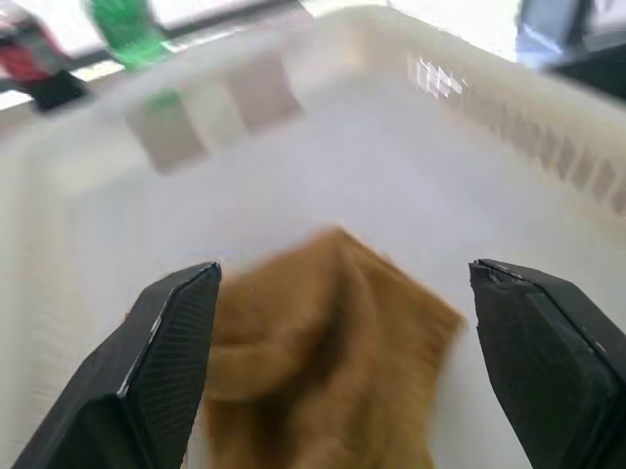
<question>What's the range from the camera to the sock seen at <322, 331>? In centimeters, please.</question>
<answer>Around 13.4 cm.</answer>
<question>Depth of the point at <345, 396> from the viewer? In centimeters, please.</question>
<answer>Depth: 11.9 cm.</answer>
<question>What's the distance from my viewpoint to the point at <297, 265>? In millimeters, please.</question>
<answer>The depth is 149 mm.</answer>
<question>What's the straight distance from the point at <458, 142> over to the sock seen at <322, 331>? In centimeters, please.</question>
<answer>I get 15.2 cm.</answer>
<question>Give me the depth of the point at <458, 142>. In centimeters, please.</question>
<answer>Estimated at 22.5 cm.</answer>
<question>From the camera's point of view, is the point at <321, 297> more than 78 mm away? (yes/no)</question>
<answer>Yes.</answer>
